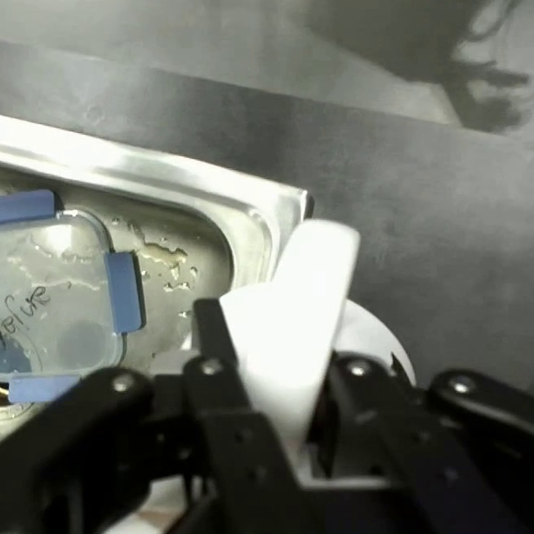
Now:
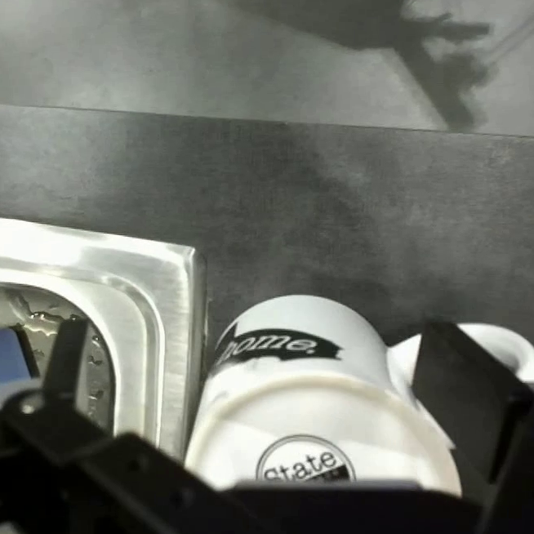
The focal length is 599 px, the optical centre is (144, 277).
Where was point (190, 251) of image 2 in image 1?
[304, 193]
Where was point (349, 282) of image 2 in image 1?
[413, 229]
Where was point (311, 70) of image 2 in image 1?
[365, 94]
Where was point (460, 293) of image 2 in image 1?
[487, 244]
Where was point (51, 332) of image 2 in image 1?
[159, 262]
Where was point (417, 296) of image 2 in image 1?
[458, 243]
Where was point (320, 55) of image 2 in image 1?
[375, 82]
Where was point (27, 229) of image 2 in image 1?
[191, 165]
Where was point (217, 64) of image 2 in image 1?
[282, 77]
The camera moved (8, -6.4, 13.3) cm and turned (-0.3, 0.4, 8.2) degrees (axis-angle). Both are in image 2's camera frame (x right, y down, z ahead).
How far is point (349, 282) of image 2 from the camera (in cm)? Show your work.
Same point in image 1: (413, 229)
Lens distortion: small
Corrected for the turn = (413, 229) rotated by (0.3, -0.4, -8.2) degrees = (398, 189)
Parallax in y = 189 - 282 = -93 px
Pixels from centre = 189 - 277 = -88 px
Depth = (focal length * move down - pixels from centre * move ahead) / parallax = (599 * (-6.4) - (-88) * 13.3) / (-93) = (-3833.6 - (-1170.4)) / (-93) = -2663.2 / (-93) = 28.6 cm
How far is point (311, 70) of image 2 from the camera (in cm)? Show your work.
Same point in image 1: (365, 94)
Lens distortion: small
Corrected for the turn = (365, 94) rotated by (0.3, -0.4, -8.2) degrees = (332, 62)
Parallax in x = 332 - 311 = 21 px
Pixels from centre = 332 - 144 = 188 px
Depth = (focal length * move right - pixels from centre * move ahead) / parallax = (599 * 8 - 188 * 13.3) / 21 = (4792 - 2500.4) / 21 = 2291.6 / 21 = 109.1 cm
